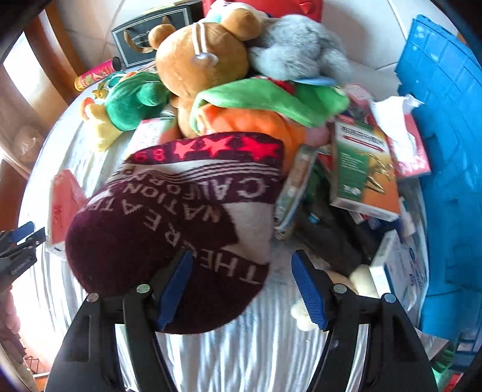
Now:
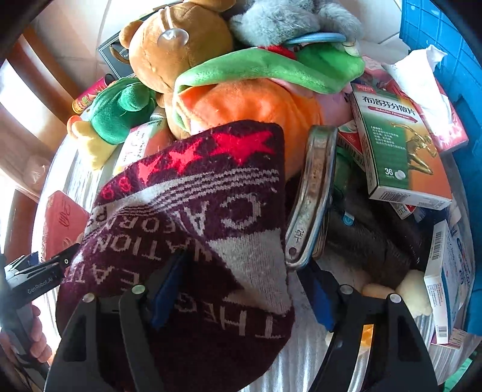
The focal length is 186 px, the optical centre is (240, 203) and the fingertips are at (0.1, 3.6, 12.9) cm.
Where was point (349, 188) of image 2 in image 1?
[317, 196]
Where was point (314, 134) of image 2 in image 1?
[302, 149]
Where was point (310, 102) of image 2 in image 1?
[298, 129]
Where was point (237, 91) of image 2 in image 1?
[247, 115]
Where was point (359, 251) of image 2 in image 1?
[320, 244]
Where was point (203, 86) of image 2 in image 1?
[223, 107]
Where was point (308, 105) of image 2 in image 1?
[297, 131]
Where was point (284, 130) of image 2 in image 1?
[285, 146]
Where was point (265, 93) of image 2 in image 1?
[267, 120]
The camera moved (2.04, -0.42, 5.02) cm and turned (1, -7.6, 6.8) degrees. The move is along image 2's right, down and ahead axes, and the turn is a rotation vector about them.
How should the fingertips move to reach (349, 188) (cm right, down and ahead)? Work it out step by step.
In image 1: (317, 196)
Lens distortion: too large to triangulate
Depth ≈ 15.8 cm
Right of the camera ≈ 10.6 cm
Down from the camera ≈ -1.5 cm
Offset = (right, down, depth) - fingertips = (10.6, -1.5, 15.8) - (0.1, 3.6, 12.9) = (10.5, -5.1, 2.9) cm
Between the fingers? no
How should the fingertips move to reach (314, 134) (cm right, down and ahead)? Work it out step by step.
In image 1: (302, 149)
Lens distortion: too large to triangulate
Depth ≈ 11.2 cm
Right of the camera ≈ 5.0 cm
Down from the camera ≈ -4.7 cm
Offset = (right, down, depth) - fingertips = (5.0, -4.7, 11.2) - (0.1, 3.6, 12.9) = (4.9, -8.3, -1.7) cm
Between the fingers? no
